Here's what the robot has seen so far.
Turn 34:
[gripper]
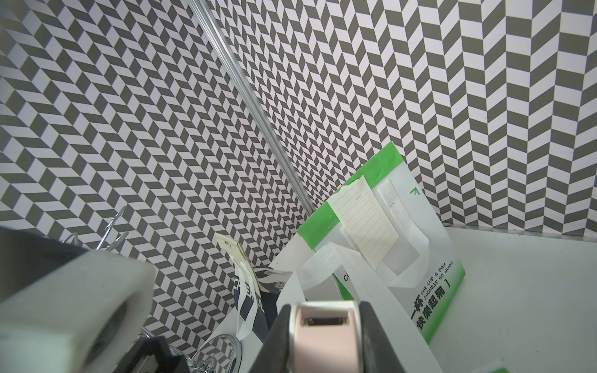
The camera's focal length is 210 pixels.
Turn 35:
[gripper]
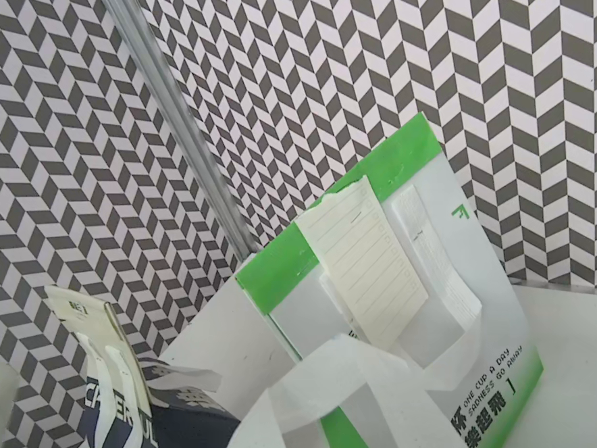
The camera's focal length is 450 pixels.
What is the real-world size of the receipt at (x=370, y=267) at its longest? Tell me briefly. About 113 mm.
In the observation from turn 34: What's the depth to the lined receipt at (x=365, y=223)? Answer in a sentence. Its depth is about 300 mm.
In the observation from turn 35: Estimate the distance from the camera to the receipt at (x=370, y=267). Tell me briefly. Around 340 mm.
